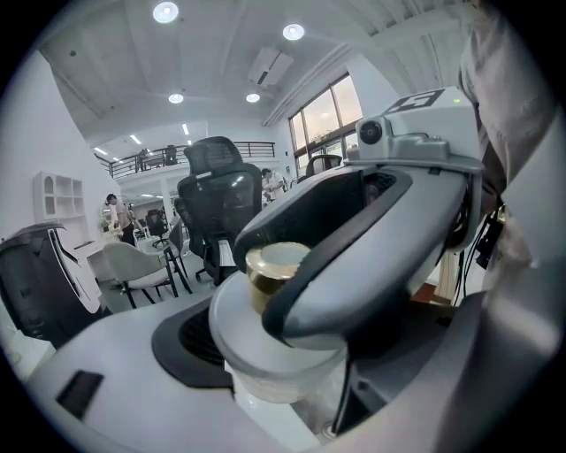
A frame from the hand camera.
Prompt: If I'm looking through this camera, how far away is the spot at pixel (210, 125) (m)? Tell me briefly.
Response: Approximately 4.38 metres.

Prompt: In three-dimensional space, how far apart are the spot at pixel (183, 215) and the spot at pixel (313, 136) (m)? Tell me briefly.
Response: My estimate is 5.02 metres.

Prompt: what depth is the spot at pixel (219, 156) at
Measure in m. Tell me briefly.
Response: That's 0.57 metres.

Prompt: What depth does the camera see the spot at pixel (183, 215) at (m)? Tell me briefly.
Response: Depth: 1.20 metres.

